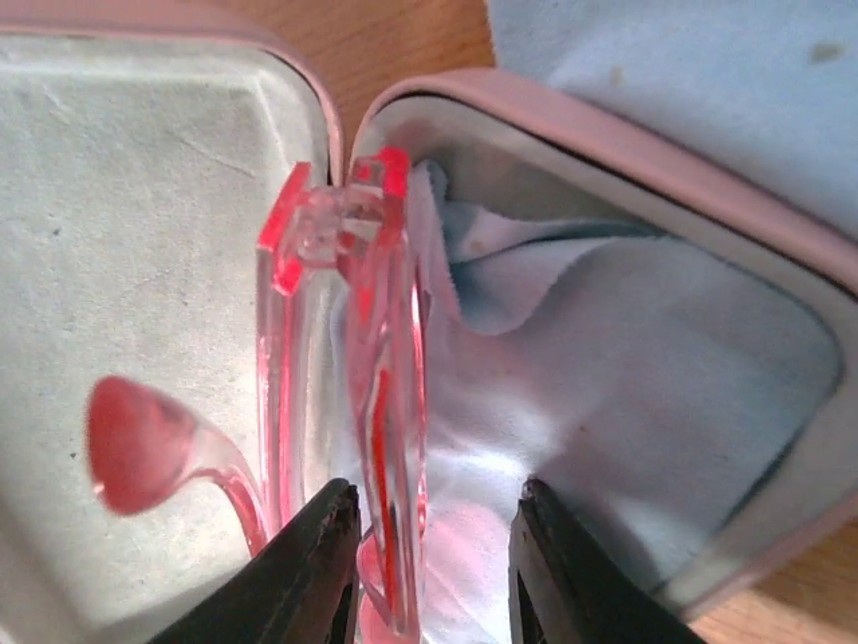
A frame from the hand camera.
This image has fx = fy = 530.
**Question:** Work out how much the end effector should move sideways and vertically to point at the light blue cloth at (748, 83). Reply in plain English.
**Answer:** Needs 3.0 cm to the right and 7.0 cm up to point at the light blue cloth at (748, 83).

**Question:** Estimate the sideways and vertical offset of the pink case at (740, 222) from the gripper's line of sight. Reply in plain English.
**Answer:** 3.1 cm to the right and 5.7 cm up, roughly.

